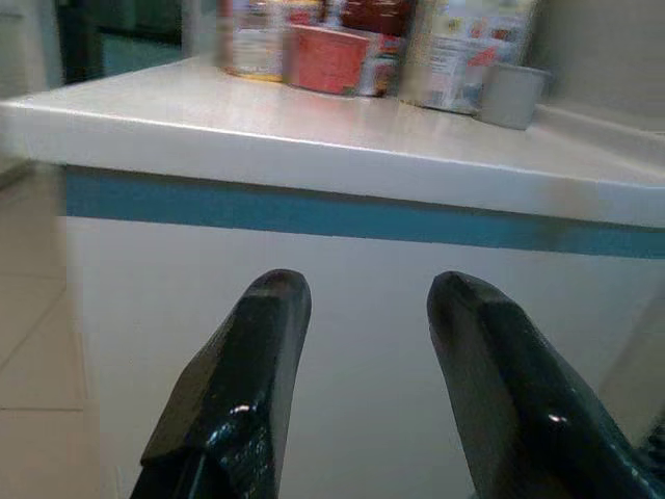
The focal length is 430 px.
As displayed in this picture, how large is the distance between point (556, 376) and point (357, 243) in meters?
0.281

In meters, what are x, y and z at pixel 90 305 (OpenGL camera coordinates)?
(-0.195, -0.044, -0.334)

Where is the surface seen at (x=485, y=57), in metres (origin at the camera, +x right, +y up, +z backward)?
(0.226, 0.291, -0.635)

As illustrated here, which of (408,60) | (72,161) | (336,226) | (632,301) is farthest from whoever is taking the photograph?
(408,60)

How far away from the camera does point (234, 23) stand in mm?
627

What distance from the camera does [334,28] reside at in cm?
69.0

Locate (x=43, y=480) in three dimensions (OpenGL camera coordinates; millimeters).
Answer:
(-586, -461, -842)

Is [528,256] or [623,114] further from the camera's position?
[623,114]

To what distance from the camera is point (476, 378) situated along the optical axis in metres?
0.074

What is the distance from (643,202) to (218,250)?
351mm

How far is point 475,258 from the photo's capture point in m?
0.365

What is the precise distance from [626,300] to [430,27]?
45.7 centimetres

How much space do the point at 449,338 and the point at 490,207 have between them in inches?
10.29

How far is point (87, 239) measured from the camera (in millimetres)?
304

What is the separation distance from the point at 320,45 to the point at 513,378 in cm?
60.5

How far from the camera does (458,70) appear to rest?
64.1 cm

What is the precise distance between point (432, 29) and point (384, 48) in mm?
89

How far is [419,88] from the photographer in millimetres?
660

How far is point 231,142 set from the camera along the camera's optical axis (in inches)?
10.86

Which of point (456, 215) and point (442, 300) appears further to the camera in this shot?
point (456, 215)

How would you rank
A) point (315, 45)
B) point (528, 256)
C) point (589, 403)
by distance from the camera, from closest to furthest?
point (589, 403), point (528, 256), point (315, 45)

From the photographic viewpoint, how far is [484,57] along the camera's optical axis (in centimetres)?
63.5

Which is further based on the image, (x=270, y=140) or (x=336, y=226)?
(x=336, y=226)
